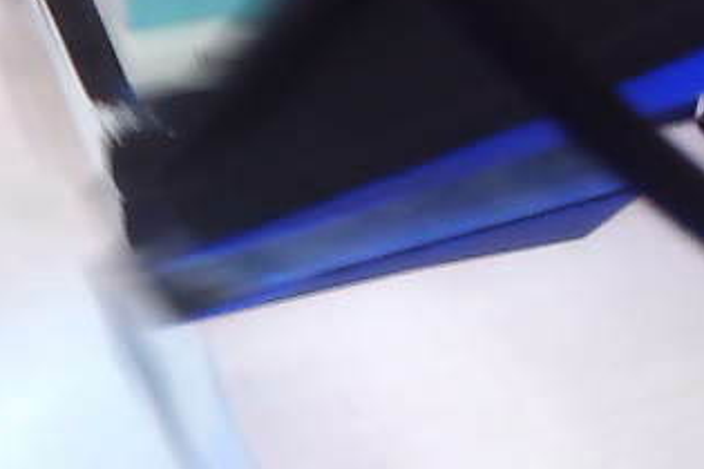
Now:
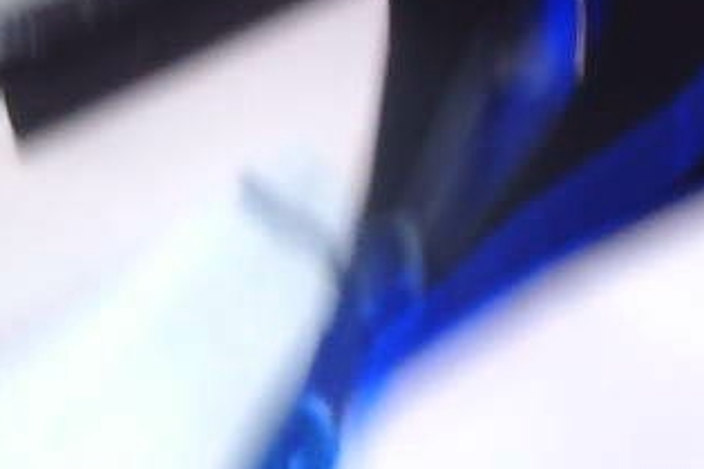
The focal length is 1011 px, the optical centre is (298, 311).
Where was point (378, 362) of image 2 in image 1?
moved
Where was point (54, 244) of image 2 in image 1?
[115, 345]
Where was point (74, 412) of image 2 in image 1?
out of view
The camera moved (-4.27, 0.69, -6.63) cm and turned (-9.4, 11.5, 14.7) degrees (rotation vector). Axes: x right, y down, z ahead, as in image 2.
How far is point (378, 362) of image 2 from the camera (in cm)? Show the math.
In image 1: it moved, so can't triangulate
Depth ≈ 13.6 cm
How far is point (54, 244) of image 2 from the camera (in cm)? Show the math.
In image 1: (115, 345)
Lens distortion: small
With the camera's turn undone = (115, 345) rotated by (9.4, -11.5, -14.7) degrees = (-111, 252)
Parallax in x = -111 - 54 = -165 px
Pixels from centre = -111 - 298 = -409 px
Depth = (focal length · move right - pixels from centre · move ahead) / parallax = (1011 · (-4.27) - (-409) · (-6.63)) / (-165) = (-4316.97 - 2711.67) / (-165) = -7028.64 / (-165) = 42.6 cm
